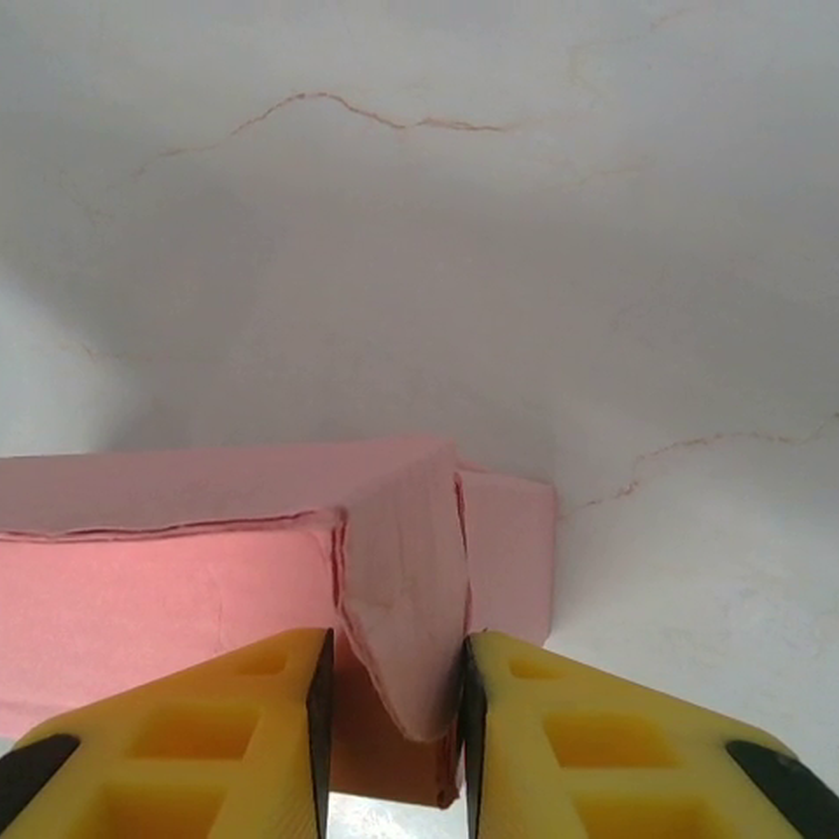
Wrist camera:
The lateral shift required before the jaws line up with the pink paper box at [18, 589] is 0.060 meters to the left.
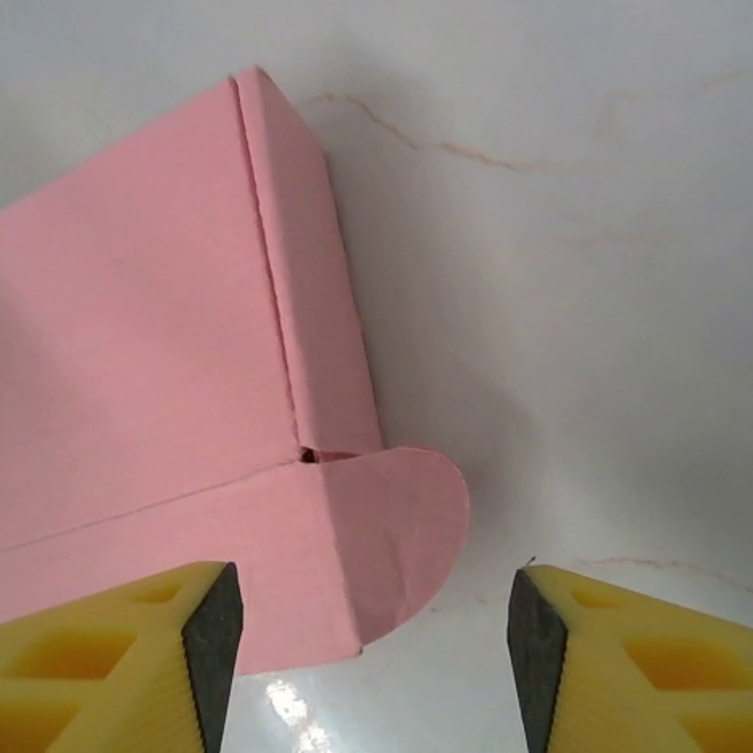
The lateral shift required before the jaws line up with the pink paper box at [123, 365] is 0.063 meters to the left.
